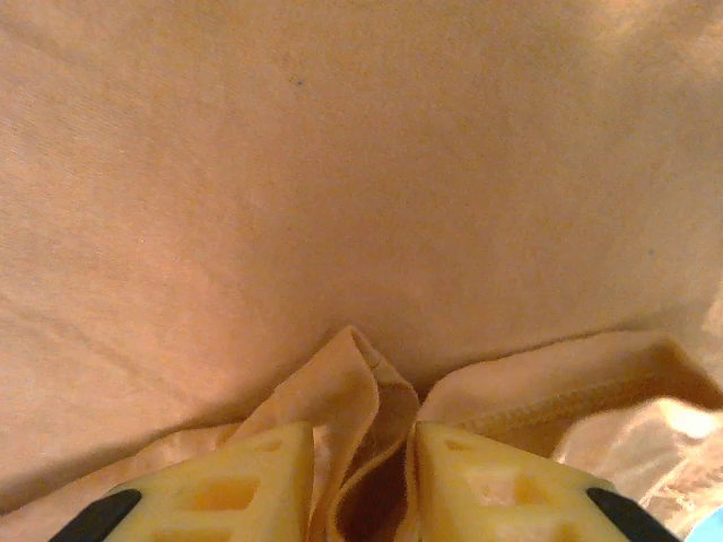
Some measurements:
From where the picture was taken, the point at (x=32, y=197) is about 8.6 centimeters away.
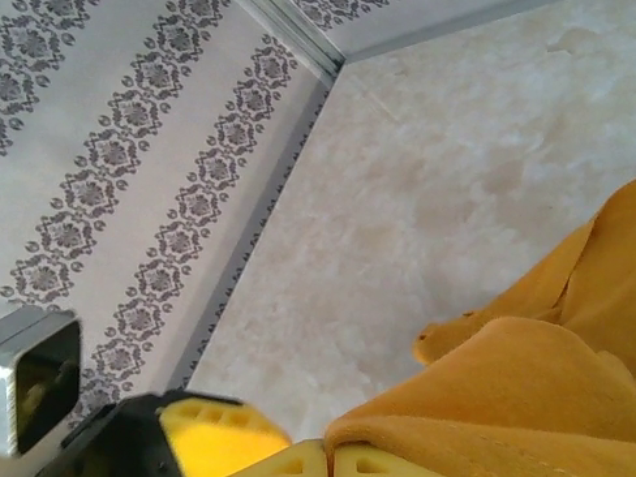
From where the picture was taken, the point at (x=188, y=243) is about 73.3 centimeters away.
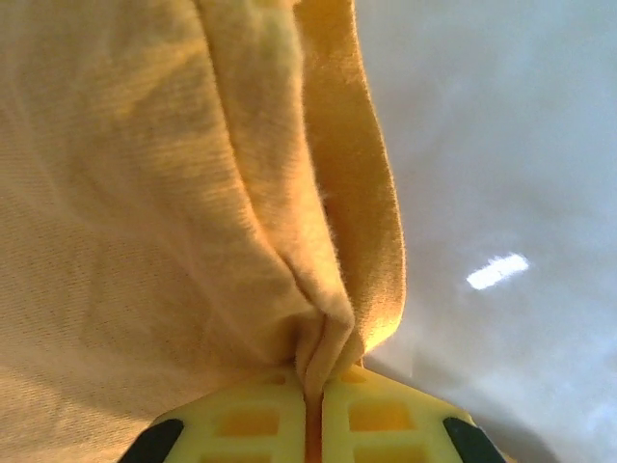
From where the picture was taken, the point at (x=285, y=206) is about 7.1 centimeters away.
